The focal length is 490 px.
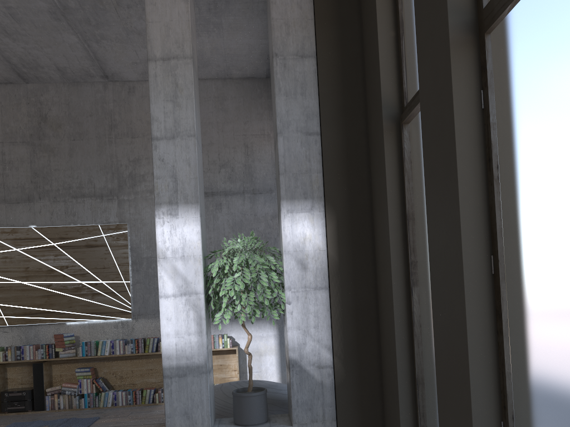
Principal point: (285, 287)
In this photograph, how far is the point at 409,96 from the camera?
3976mm

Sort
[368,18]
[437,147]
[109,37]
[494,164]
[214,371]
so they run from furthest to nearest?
1. [214,371]
2. [109,37]
3. [368,18]
4. [437,147]
5. [494,164]

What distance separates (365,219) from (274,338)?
3.75 m

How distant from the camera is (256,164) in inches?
312

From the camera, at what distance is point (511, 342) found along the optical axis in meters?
2.59

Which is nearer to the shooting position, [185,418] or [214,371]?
[185,418]

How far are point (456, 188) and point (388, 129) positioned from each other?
5.14 ft

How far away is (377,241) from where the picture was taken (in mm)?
4422

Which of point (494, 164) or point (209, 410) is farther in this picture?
point (209, 410)

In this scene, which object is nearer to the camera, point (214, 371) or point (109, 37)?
point (109, 37)

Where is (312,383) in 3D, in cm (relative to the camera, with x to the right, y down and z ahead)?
(25, 89, 448)

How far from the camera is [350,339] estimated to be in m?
4.51

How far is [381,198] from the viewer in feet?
13.8

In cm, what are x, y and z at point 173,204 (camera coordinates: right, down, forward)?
(-101, -75, 444)

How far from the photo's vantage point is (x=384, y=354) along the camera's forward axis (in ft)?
14.4

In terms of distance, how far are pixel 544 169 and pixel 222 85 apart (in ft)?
21.9

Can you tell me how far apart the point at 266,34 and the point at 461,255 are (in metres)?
5.26

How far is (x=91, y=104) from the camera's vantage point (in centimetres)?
775

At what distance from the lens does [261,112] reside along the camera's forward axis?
7934 millimetres

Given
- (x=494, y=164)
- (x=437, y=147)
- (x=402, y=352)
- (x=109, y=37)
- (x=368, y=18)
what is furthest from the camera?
(x=109, y=37)

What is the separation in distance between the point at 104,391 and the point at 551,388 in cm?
658

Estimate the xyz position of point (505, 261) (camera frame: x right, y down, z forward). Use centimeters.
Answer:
(118, -14, 261)

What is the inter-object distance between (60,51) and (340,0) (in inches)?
170
